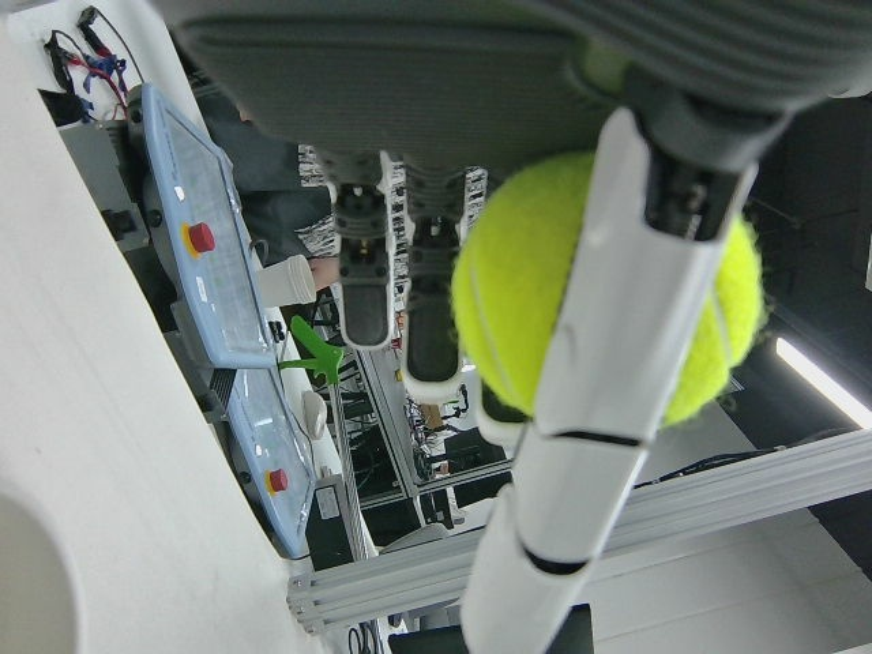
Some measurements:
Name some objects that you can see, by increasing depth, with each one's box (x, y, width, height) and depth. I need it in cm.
1. white paper cup: [258, 255, 58, 52]; 98.3 cm
2. white computer mouse: [302, 391, 25, 49]; 129.3 cm

